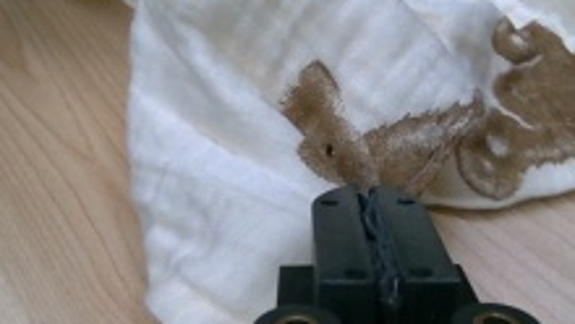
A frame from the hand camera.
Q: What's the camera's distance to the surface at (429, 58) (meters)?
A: 0.148
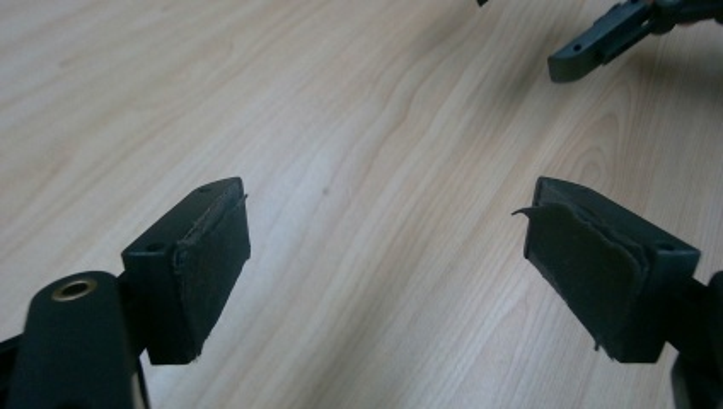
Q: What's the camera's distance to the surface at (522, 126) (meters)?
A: 0.235
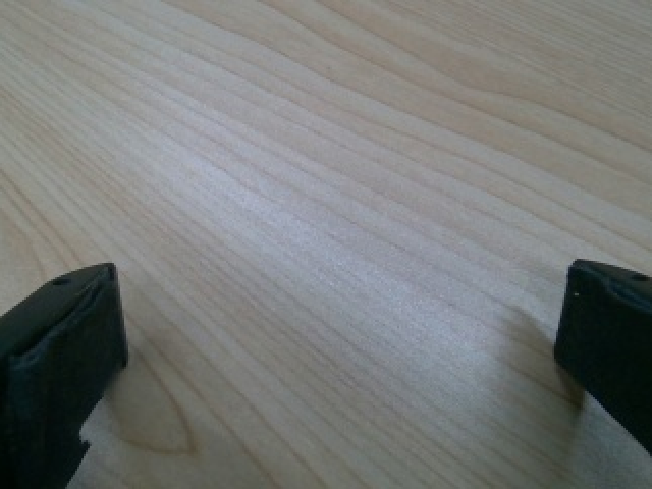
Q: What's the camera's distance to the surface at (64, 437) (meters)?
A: 0.061
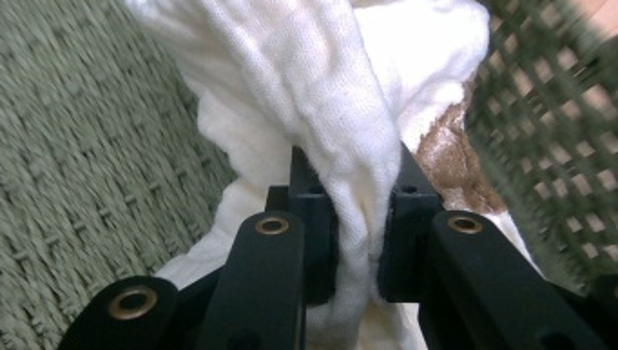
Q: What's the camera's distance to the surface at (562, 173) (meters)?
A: 0.138
